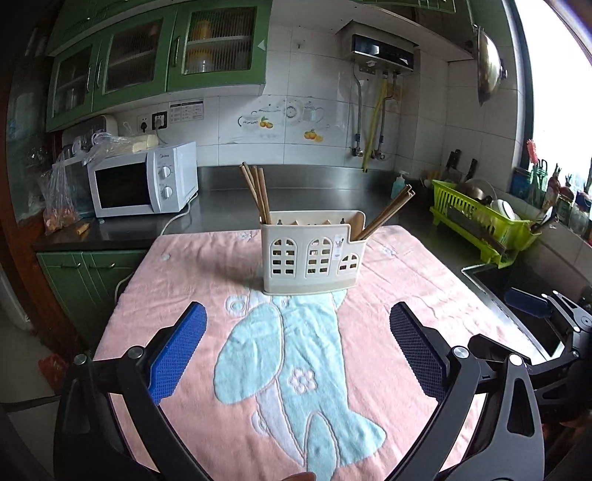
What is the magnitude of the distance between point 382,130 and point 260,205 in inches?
42.11

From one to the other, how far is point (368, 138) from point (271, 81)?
0.59 m

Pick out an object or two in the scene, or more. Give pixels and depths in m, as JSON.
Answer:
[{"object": "steel counter", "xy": [315, 184], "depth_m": 1.190}, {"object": "green dish rack", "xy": [481, 218], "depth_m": 0.600}, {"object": "cream plastic utensil holder", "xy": [313, 252], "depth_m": 0.393}, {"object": "pink towel", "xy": [407, 281], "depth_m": 0.473}, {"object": "white microwave", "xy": [144, 181], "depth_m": 0.682}]

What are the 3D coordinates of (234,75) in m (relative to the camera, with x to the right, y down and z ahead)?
(-0.224, -0.570, 0.621)

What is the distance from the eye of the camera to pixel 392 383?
25.9 centimetres

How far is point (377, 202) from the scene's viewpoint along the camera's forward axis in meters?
1.06

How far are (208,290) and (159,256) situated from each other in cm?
20.3

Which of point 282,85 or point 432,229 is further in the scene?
point 282,85

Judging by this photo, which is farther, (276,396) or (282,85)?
(282,85)

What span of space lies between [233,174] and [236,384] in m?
1.01

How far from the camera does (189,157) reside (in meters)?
0.84

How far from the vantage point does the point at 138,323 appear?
0.31 meters

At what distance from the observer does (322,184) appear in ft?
3.92

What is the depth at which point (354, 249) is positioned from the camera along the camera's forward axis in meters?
0.41

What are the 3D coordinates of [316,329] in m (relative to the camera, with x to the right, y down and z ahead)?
(0.030, 0.148, 0.352)

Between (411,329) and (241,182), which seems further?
(241,182)

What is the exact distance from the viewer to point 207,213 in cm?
79.5

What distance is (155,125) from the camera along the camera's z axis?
0.88m
